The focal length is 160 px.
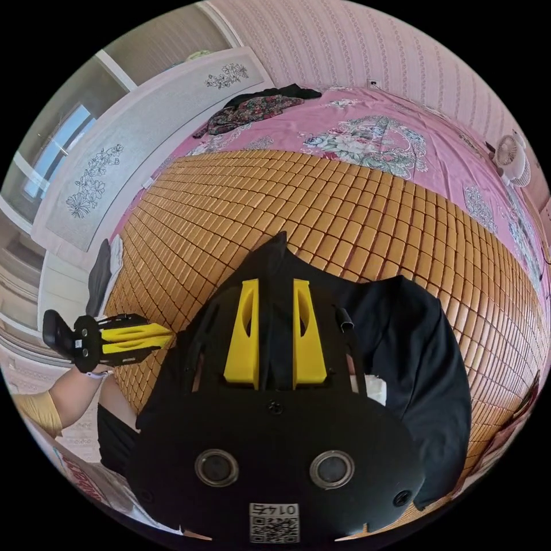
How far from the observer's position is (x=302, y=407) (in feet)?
0.14

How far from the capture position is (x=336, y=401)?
4.4cm

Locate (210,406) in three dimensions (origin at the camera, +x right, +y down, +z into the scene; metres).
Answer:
(-0.023, 0.044, 0.042)

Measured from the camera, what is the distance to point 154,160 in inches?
23.26

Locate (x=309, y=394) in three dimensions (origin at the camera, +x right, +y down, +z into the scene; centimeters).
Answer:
(1.2, 4.0, 4.7)

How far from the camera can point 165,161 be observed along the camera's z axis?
0.64 metres

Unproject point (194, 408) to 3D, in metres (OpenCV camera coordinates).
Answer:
(-0.028, 0.044, 0.041)

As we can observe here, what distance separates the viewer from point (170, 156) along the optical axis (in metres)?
0.65

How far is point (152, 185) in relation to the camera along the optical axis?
0.65m

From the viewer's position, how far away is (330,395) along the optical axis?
0.05 meters

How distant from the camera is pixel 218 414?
41mm

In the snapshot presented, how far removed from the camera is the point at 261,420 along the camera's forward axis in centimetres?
4.0
